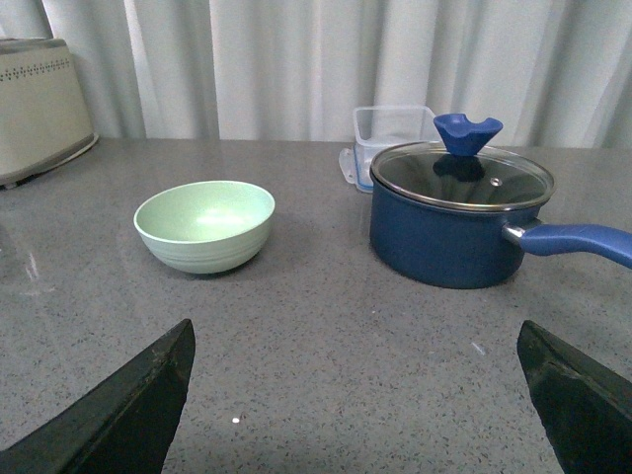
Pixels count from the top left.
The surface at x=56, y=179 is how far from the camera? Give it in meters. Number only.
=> 0.602
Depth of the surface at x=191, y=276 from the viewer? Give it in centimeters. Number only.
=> 38.6
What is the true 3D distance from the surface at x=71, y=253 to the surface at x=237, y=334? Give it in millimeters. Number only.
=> 234
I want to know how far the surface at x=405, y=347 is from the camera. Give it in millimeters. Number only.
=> 308
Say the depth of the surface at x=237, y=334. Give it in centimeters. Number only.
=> 31.9
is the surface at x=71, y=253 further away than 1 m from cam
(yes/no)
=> no
